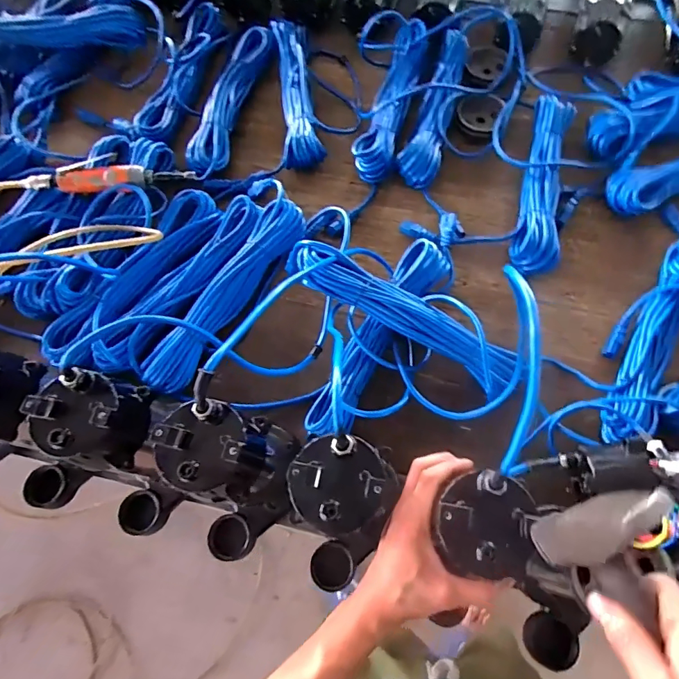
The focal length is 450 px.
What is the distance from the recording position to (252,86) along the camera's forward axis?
0.90m

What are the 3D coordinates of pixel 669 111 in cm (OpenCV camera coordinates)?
(56.6, -38.9, 75.3)

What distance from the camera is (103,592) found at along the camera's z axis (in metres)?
1.31

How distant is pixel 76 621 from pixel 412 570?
1.39 m

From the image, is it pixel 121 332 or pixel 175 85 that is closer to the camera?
pixel 121 332

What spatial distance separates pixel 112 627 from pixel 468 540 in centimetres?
136.3

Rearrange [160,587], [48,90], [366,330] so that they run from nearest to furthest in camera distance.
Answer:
[366,330] → [48,90] → [160,587]

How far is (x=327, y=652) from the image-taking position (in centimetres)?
36.9

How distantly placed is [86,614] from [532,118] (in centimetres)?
168.0

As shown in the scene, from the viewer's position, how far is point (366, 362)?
2.085 feet

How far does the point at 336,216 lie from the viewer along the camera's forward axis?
0.77 m

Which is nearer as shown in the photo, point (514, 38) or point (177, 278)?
point (177, 278)

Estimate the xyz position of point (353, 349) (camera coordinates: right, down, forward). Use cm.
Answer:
(2.2, 1.5, 63.2)

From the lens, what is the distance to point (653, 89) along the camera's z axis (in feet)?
2.66

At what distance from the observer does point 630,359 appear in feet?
2.04

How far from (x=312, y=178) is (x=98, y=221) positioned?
1.207ft

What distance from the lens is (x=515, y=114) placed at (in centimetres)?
84.7

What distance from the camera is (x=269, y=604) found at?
130.5 centimetres

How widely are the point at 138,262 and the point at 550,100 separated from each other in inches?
29.39

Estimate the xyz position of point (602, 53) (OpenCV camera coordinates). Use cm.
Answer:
(49.9, -54.0, 84.0)

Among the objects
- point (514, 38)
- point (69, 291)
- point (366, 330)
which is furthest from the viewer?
point (514, 38)

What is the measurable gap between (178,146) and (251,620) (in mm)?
1239

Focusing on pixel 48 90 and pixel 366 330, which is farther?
pixel 48 90
